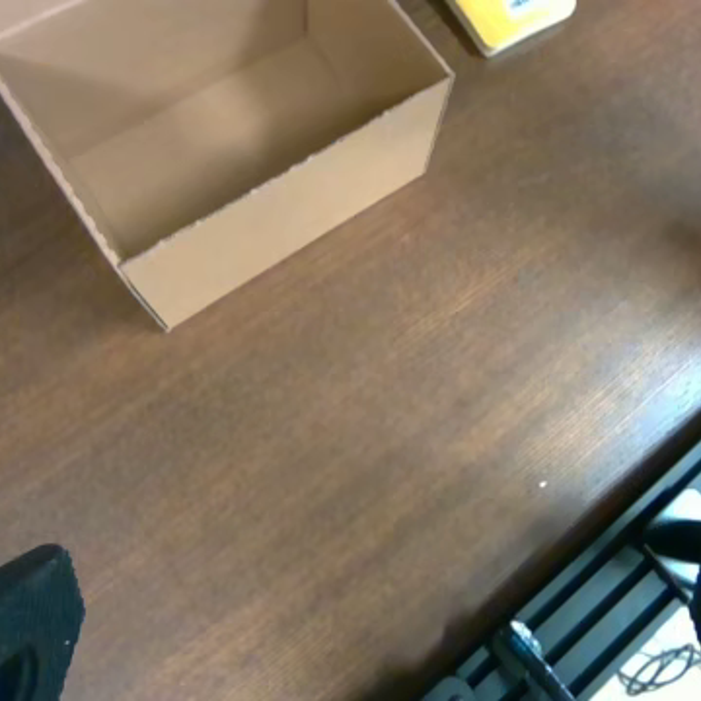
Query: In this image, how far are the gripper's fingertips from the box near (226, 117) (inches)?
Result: The distance from the fingertips to the box near (226, 117) is 15.0 inches.
